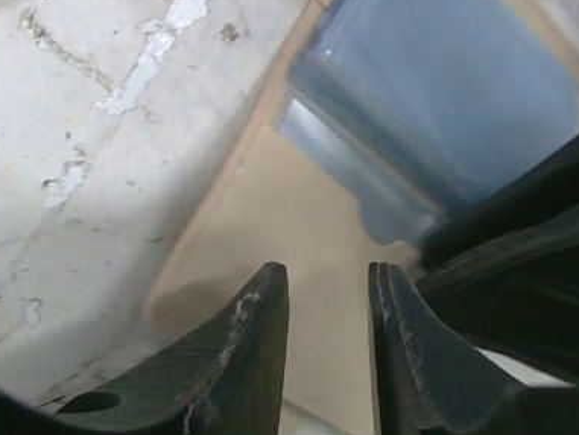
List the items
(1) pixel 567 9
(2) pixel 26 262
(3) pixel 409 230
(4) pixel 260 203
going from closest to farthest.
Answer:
1. (2) pixel 26 262
2. (4) pixel 260 203
3. (3) pixel 409 230
4. (1) pixel 567 9

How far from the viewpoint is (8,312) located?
0.518 ft

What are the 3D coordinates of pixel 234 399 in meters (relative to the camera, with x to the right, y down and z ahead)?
(-0.007, 0.023, 0.087)

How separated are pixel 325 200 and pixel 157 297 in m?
0.055

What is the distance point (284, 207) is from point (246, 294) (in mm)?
67

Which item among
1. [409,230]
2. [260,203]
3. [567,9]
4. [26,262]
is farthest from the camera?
[567,9]

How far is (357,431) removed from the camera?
0.204 meters

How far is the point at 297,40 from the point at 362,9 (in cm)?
2.1

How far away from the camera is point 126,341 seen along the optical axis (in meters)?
0.171

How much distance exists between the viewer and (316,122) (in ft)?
0.625

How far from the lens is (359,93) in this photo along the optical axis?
0.611 feet

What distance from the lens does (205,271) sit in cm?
17.8

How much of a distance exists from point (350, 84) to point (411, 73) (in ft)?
0.072

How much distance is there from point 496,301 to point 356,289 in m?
0.047

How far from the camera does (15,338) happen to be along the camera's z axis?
0.159 meters

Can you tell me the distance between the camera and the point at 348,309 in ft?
0.649

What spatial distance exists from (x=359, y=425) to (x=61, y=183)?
0.112 m

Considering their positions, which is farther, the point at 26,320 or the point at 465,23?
the point at 465,23

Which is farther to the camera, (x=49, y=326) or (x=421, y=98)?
(x=421, y=98)

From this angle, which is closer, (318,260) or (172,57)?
(172,57)

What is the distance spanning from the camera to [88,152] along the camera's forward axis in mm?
164

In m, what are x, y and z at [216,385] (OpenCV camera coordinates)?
(-0.009, 0.020, 0.082)

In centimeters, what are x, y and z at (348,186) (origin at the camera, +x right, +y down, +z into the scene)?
(1.8, -0.9, 19.6)
